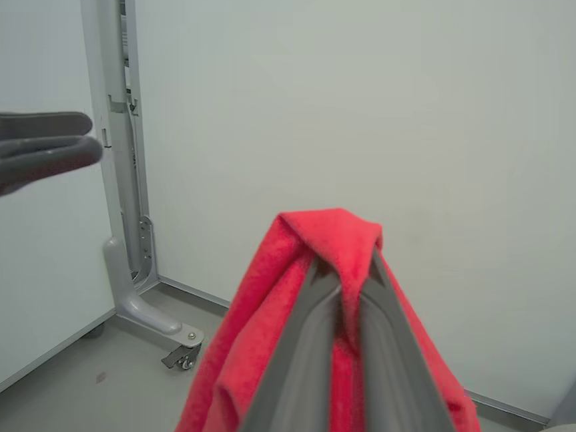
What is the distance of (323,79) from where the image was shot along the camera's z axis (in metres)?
0.541

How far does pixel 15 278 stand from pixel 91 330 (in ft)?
0.715

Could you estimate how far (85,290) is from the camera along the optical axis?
705 mm

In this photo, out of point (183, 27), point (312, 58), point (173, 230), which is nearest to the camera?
point (312, 58)

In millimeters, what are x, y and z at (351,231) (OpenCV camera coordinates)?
(21, 5, 104)

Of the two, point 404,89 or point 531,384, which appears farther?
point 531,384

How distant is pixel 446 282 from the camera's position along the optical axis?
0.571 meters

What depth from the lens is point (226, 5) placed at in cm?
56.4

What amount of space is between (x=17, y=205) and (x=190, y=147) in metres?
0.297

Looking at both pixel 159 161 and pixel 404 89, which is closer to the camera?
pixel 404 89

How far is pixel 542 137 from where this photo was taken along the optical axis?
0.429 m

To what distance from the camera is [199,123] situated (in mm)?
684

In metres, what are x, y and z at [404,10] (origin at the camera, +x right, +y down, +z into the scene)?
(0.168, -0.302, 0.449)

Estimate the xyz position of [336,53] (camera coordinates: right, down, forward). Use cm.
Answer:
(7.8, -26.2, 51.6)

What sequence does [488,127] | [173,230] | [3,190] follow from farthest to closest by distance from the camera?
[173,230] > [488,127] > [3,190]

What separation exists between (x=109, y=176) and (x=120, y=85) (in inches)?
7.09

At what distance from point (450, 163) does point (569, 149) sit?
0.552 feet

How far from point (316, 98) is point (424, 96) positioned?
0.181 metres

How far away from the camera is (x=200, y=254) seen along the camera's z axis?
81.4cm

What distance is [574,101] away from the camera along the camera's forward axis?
396 mm

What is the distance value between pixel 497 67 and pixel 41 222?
2.485ft

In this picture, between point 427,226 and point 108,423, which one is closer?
point 427,226

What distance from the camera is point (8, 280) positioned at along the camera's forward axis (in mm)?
570
